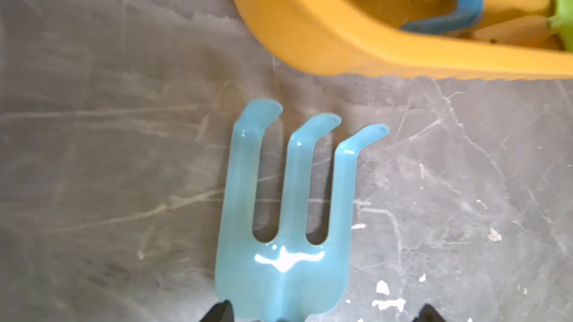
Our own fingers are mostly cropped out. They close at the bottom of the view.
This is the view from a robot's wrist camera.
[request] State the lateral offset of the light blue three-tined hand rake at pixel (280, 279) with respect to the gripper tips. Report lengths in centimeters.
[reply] left by 1.8cm
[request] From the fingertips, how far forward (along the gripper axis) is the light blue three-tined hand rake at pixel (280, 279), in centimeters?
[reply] 3.2cm
